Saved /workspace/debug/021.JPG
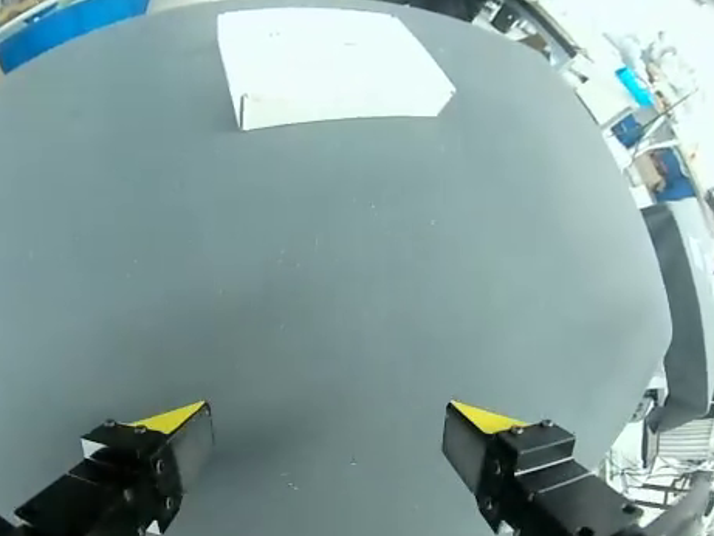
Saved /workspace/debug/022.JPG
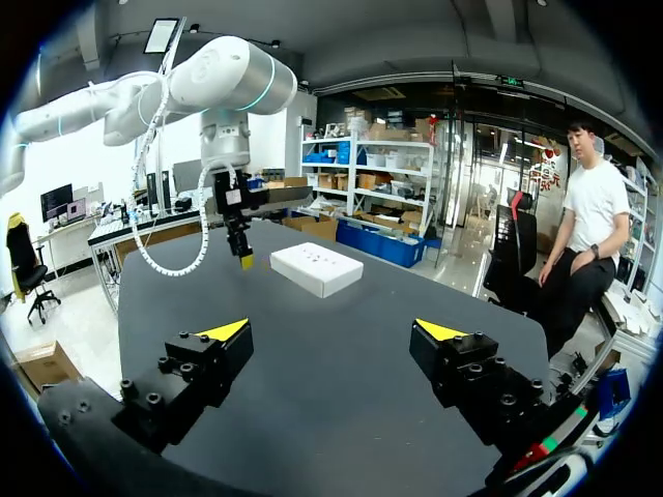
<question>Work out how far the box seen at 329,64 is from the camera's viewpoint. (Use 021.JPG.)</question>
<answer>Looks like 24.5 cm.</answer>
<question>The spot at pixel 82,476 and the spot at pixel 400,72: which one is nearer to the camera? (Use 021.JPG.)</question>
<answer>The spot at pixel 82,476 is closer.</answer>
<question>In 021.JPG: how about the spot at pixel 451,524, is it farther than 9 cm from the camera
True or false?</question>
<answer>True</answer>
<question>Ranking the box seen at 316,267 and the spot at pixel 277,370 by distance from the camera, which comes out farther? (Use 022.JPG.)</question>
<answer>That would be the box seen at 316,267.</answer>
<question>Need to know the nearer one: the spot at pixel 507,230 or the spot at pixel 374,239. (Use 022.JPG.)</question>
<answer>The spot at pixel 507,230.</answer>
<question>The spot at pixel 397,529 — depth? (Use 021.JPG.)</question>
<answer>Estimated at 18.1 cm.</answer>
